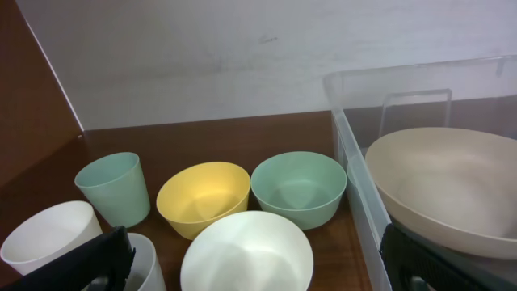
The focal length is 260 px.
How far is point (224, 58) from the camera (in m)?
0.577
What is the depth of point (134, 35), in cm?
57.2
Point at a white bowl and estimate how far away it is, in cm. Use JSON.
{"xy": [248, 255], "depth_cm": 28.4}
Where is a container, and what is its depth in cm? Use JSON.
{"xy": [203, 194], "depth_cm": 38.8}
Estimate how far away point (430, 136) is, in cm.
36.6
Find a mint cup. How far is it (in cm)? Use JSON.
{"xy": [299, 179], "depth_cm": 38.9}
